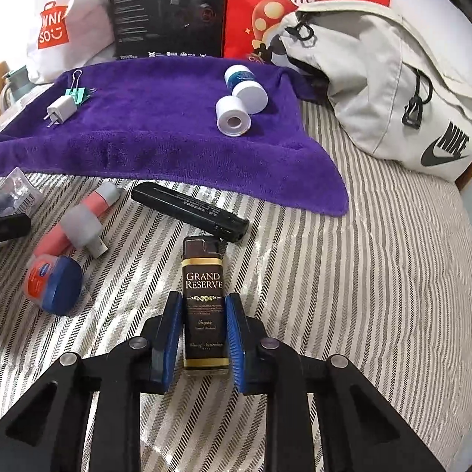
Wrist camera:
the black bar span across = 0.018 m
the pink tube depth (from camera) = 0.129 m
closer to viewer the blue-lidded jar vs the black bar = the blue-lidded jar
